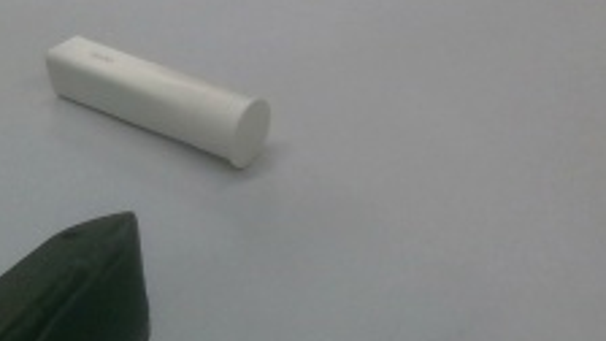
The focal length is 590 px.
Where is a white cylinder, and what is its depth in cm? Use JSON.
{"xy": [158, 98], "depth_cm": 21.2}
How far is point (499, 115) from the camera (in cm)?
26.5
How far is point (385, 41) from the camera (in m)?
0.302
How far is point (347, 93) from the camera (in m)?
0.263
